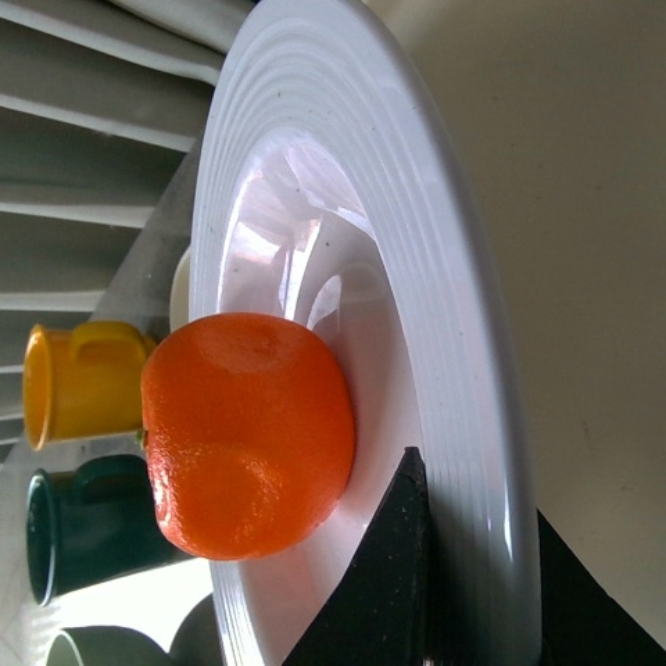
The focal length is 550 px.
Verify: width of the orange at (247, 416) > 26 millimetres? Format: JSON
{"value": true}
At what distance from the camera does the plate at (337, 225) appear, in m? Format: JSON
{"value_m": 0.159}
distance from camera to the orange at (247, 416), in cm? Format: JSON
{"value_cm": 14.2}
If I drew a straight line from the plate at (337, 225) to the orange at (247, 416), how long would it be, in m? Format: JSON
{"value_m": 0.059}
